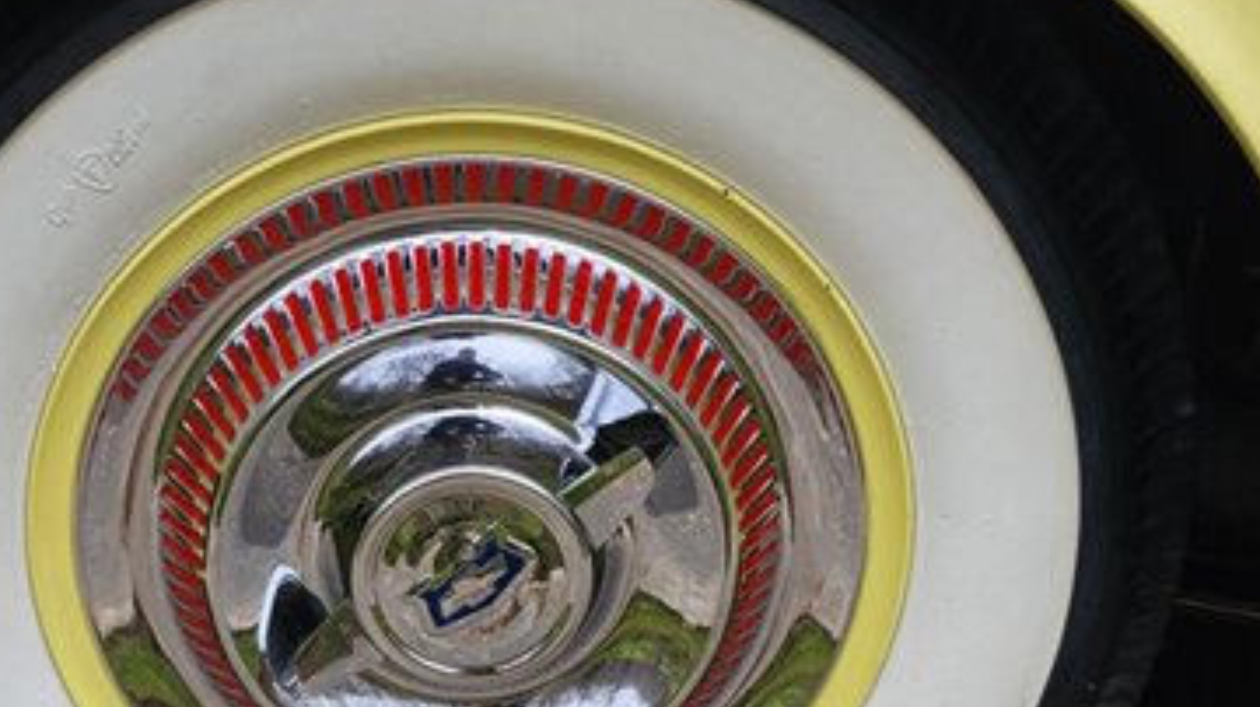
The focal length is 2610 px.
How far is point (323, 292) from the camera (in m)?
1.237
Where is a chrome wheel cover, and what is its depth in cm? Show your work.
Location: (467, 519)
Edge pixels: (75, 540), (866, 498)
Size in pixels = sqrt((866 - 75)^2 + (540 - 498)^2) = 792 px
Real size ≈ 38.4 cm
Distance from the camera = focal length * real size / size in pixels = 2610 * 38.4 / 792 = 126.5 cm
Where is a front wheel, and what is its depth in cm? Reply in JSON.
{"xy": [470, 491], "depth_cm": 125.0}
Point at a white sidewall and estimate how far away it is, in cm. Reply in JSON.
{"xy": [386, 71], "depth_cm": 118.8}
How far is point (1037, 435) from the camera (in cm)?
123.3
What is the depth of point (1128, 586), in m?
1.263
